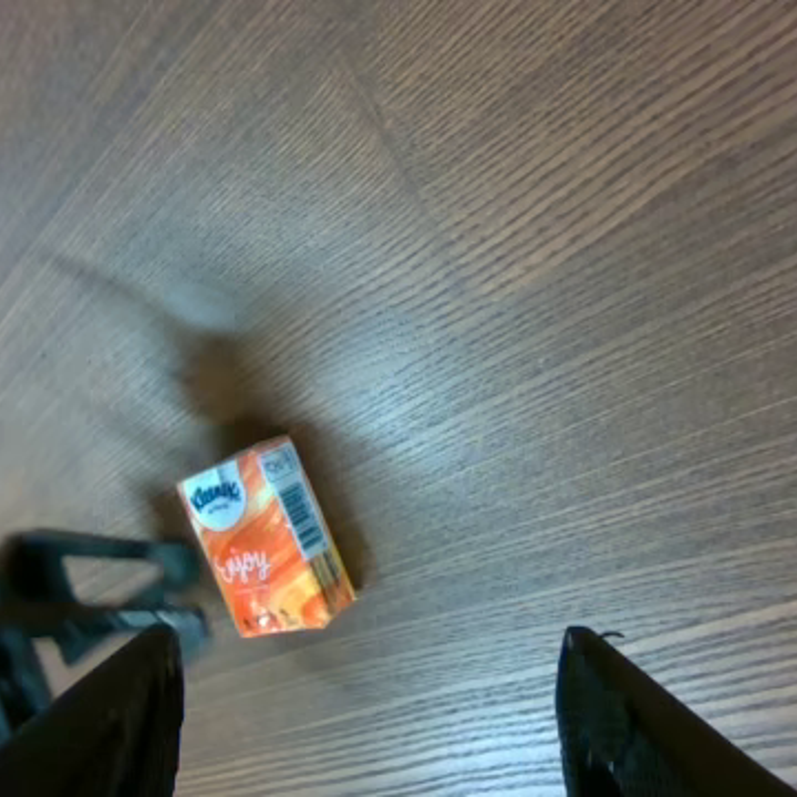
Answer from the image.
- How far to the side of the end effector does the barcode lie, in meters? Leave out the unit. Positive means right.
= -0.031
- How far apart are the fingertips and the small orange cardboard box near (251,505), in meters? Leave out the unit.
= 0.193
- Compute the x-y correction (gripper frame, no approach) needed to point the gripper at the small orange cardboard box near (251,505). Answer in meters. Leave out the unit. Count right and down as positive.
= (-0.047, 0.085)
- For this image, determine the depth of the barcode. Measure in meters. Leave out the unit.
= 0.285
